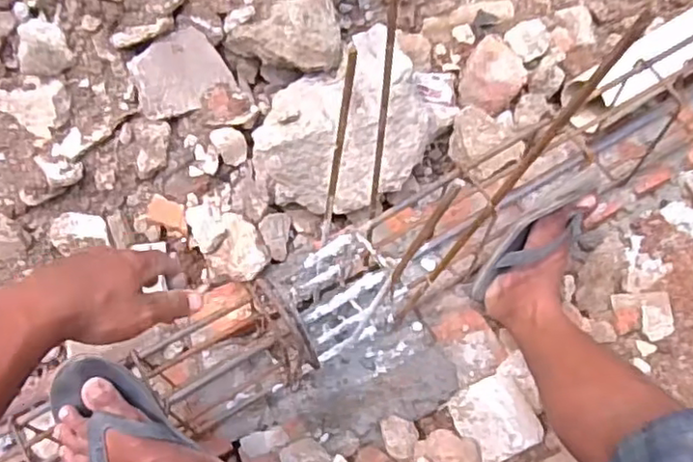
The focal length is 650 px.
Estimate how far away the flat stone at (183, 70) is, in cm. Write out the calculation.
Edge pixels: (135, 91), (248, 91)
True size: about 16.4 cm
Size in the image = 248 - 135 = 113 px
Distance from the camera = focal length * true size / size in the image = 650 * 16.4 / 113 = 94.3 cm
